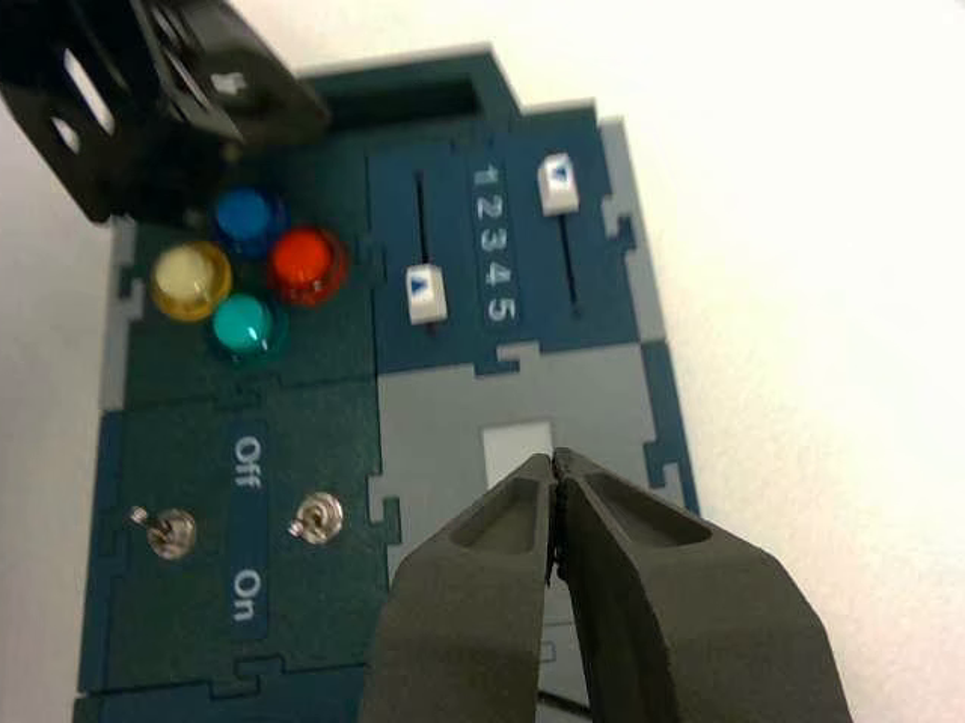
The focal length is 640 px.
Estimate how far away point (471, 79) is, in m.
0.275
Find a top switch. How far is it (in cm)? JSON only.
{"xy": [558, 187], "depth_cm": 24.0}
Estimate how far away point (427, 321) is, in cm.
24.4
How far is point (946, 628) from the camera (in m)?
0.280
